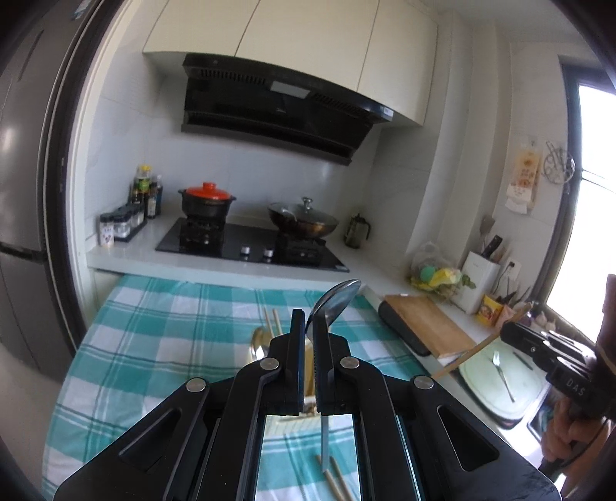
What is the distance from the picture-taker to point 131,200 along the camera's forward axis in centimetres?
84.3

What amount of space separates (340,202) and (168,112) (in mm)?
1086

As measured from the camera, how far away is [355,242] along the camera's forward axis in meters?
1.335

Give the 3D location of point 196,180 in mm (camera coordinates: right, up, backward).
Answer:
(-555, 377, -1078)

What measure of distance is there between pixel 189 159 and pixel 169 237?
47.0 centimetres

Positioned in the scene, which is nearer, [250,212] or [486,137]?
[486,137]

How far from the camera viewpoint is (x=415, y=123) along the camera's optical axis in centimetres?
91.3

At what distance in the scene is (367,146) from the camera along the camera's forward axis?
4.150ft

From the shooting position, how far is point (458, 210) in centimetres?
92.3

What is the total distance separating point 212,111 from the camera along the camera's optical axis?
854 millimetres

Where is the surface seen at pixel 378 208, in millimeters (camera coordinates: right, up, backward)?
(390, 252, -1225)

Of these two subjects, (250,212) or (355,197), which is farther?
(355,197)

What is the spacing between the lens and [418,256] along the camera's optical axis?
0.981m

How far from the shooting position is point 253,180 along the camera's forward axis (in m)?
1.170

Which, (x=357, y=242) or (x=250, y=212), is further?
(x=357, y=242)

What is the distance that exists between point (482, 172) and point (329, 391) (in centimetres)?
112.6

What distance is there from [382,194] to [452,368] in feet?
3.125

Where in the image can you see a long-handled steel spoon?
(336, 304)
